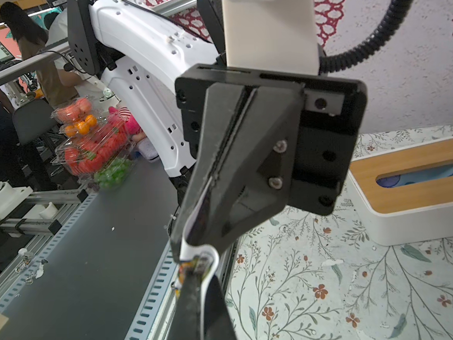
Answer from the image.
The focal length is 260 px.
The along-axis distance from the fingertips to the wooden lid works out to 10 in.
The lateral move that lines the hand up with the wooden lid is 13 in right.
